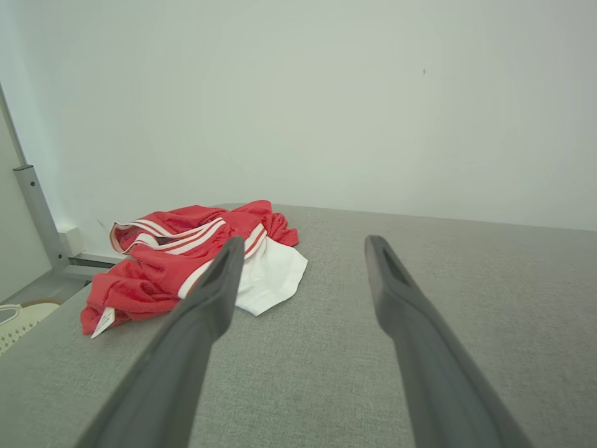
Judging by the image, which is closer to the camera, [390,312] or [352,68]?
[390,312]

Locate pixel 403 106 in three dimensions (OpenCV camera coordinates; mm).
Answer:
(222, -247, 633)

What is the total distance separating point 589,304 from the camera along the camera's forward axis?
295mm

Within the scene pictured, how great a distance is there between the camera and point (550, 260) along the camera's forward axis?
37.4 cm

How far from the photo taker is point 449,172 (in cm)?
65.8

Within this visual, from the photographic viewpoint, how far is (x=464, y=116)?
2.008 feet

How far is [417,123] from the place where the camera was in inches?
25.12

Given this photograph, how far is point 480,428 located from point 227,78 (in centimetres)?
77.0

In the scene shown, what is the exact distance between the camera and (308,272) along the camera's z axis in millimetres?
363

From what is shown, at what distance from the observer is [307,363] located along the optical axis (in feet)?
0.836

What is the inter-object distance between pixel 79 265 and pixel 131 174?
0.415 meters

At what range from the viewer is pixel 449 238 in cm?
43.4

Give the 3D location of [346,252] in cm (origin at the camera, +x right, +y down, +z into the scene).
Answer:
(6.5, 3.9, 40.1)

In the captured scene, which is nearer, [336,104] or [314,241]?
[314,241]

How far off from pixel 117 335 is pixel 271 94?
58.1 cm

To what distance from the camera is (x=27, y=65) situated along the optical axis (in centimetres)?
80.6

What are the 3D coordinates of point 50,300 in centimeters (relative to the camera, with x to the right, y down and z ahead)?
(-61.1, 18.9, 71.6)

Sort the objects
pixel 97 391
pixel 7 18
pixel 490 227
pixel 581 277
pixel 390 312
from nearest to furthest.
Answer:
pixel 390 312 < pixel 97 391 < pixel 581 277 < pixel 490 227 < pixel 7 18

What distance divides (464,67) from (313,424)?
0.665m

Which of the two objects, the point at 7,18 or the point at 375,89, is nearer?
the point at 375,89

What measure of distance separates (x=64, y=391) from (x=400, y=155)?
67.2 centimetres

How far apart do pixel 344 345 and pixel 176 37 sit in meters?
0.753

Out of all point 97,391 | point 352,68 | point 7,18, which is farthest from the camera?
point 7,18
